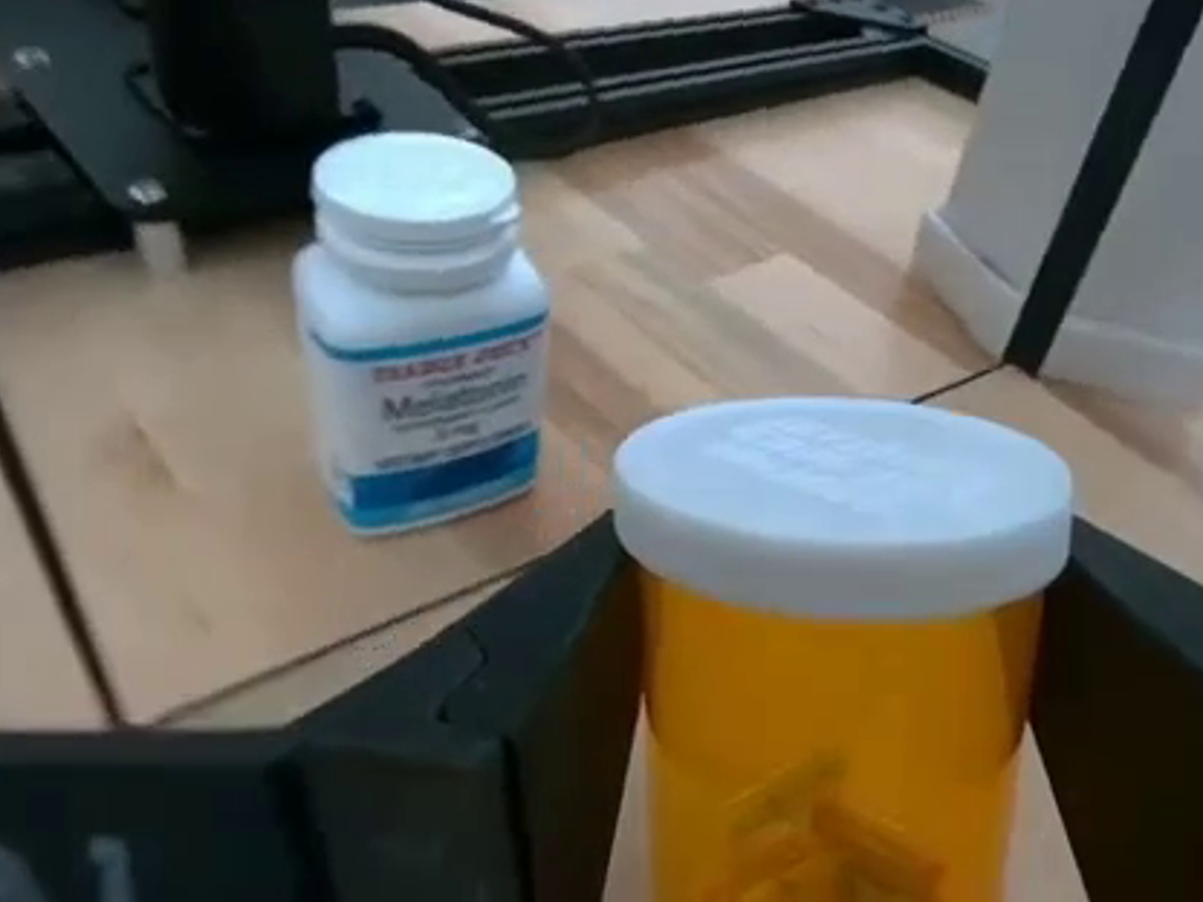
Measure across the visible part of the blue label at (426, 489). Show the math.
Physical span ≈ 4.5 cm
Opposite edges: (342, 510), (535, 462)
Span in the image = √((535 − 342)² + (510 − 462)²) = 199 px
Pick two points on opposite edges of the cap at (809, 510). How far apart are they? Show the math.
Physical span ≈ 4.1 cm
Opposite edges: (614, 510), (1068, 510)
Span in the image = 1068 − 614 = 454 px
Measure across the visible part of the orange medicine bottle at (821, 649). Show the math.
Physical span ≈ 3.6 cm
Opposite edges: (646, 649), (1036, 649)
Span in the image = 1036 − 646 = 390 px
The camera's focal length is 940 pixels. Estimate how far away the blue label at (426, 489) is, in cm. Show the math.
Distance from the camera = focal length × physical span ÷ span in the image = 940 × 4.5 ÷ 199 = 21.3 cm
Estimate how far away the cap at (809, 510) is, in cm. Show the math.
Distance from the camera = focal length × physical span ÷ span in the image = 940 × 4.1 ÷ 454 = 8.5 cm
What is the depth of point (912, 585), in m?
0.08
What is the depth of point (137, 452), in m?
0.22
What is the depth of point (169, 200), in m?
0.28
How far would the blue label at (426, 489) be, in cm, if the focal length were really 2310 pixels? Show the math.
Distance from the camera = focal length × physical span ÷ span in the image = 2310 × 4.5 ÷ 199 = 52.2 cm
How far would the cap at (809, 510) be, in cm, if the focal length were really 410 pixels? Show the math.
Distance from the camera = focal length × physical span ÷ span in the image = 410 × 4.1 ÷ 454 = 3.7 cm
